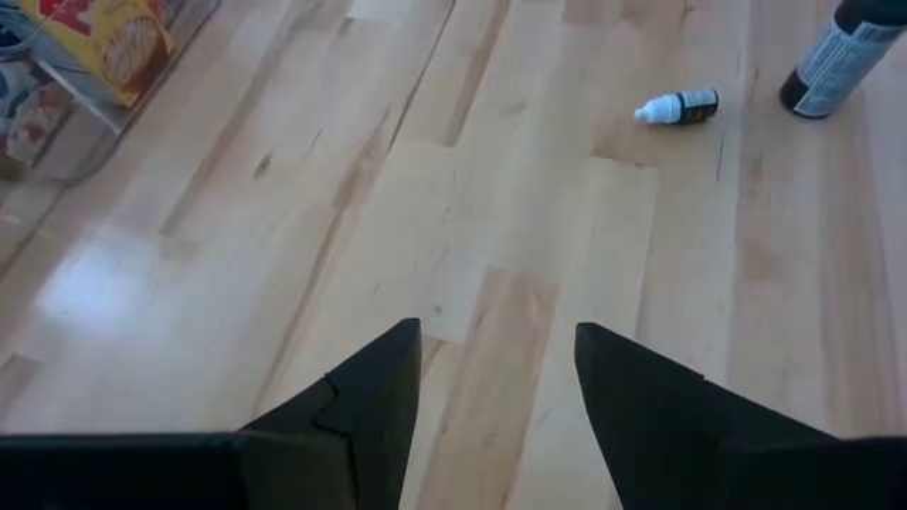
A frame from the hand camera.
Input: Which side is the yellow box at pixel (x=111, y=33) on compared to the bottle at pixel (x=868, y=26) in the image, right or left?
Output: Left.
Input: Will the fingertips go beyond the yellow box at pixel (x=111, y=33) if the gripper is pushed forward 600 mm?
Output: Yep.
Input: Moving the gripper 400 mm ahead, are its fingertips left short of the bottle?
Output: Nope.
